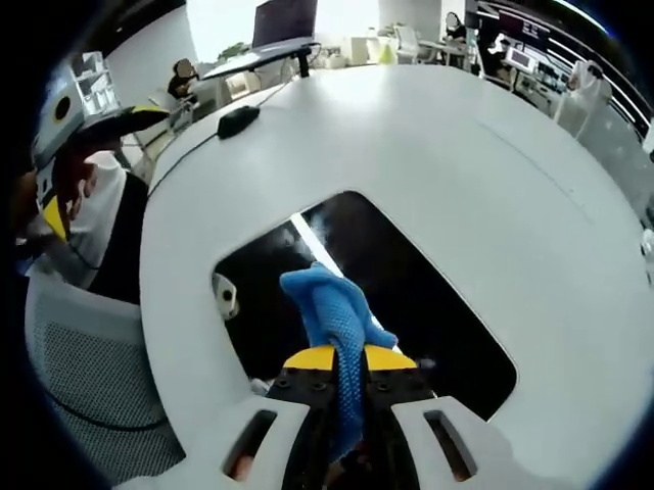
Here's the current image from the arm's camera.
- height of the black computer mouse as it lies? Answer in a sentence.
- I'd say 3.1 centimeters.
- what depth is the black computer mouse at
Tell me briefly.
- 30.0 centimeters, roughly.
